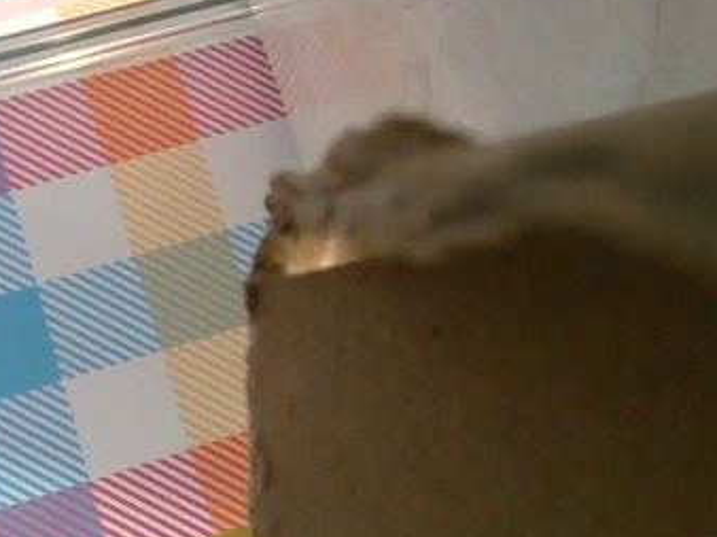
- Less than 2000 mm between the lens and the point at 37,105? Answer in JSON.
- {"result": true}
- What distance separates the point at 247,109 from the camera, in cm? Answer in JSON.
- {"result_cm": 76.8}
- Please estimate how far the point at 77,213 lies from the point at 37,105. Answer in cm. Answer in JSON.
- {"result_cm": 10.9}
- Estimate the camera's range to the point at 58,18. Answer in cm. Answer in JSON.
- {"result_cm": 71.1}
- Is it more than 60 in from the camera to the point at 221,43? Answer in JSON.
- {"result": false}
